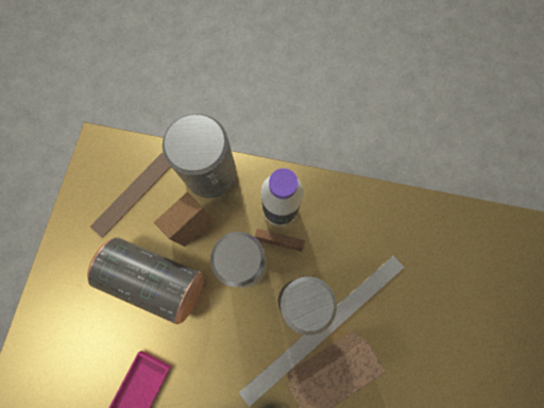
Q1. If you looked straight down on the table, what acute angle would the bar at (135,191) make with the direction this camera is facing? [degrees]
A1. 39 degrees.

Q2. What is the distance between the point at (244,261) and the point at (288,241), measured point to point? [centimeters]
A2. 11.3 centimeters.

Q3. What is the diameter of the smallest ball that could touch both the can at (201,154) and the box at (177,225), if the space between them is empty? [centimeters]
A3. 1.3 centimeters.

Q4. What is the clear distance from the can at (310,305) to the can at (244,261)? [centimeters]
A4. 2.7 centimeters.

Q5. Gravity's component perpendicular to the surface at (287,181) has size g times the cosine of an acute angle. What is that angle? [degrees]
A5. 0 degrees.

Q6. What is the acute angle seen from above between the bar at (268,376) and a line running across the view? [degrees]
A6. 39 degrees.

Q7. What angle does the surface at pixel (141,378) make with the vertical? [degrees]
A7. 90 degrees.

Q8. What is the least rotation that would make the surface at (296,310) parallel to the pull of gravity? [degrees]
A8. 90 degrees.

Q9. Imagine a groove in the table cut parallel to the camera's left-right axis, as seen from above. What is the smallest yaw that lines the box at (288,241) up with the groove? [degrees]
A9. 14 degrees.

